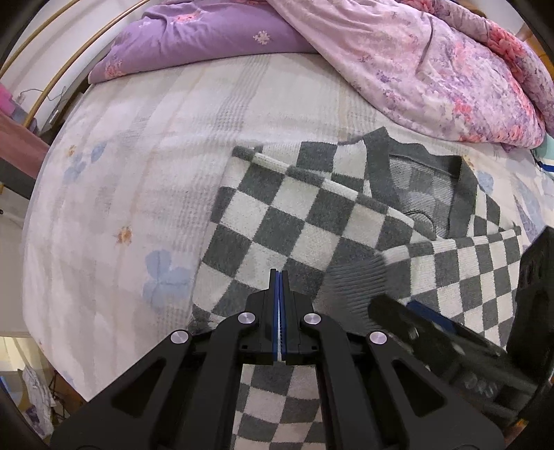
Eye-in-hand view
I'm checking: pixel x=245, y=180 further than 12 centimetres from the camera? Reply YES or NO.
YES
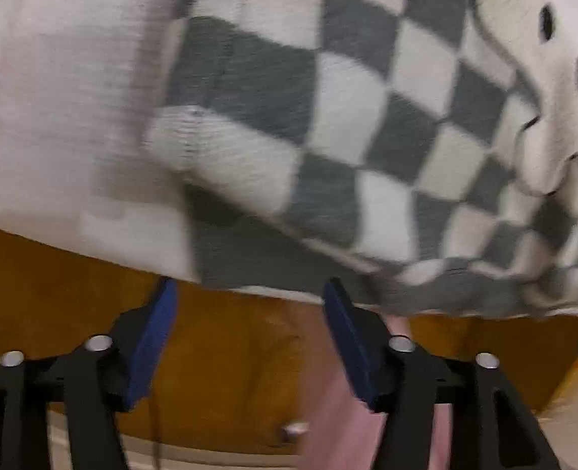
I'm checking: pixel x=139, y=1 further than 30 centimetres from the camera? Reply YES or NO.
NO
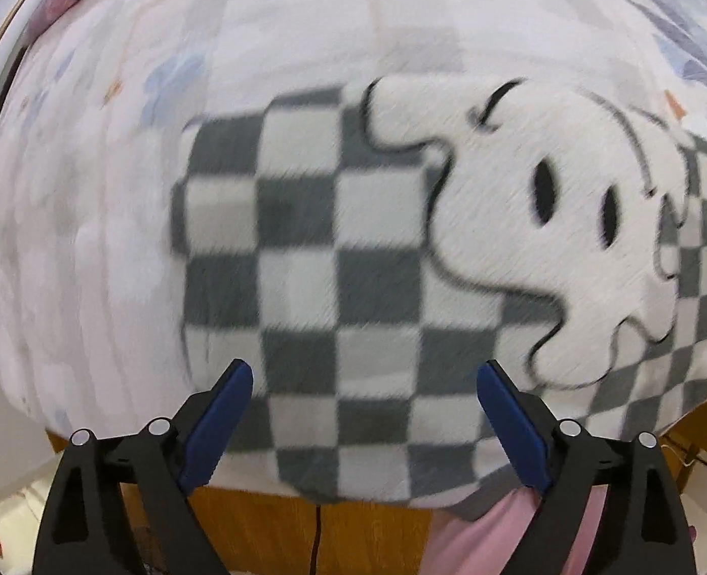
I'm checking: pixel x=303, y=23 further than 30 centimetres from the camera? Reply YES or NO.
NO
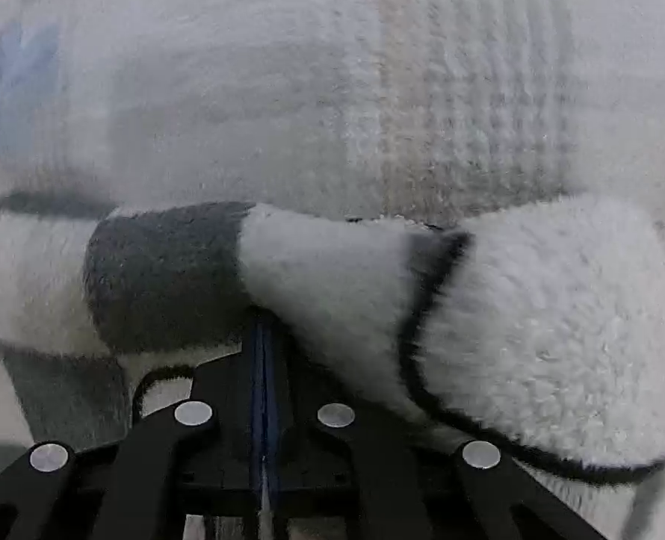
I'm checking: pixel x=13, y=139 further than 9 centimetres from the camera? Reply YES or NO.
YES
